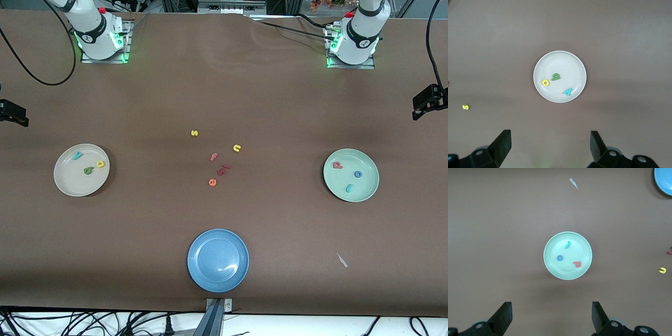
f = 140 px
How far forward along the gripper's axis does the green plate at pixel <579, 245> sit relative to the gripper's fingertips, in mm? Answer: 404 millimetres.
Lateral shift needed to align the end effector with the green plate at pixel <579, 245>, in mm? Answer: 85 millimetres to the right.
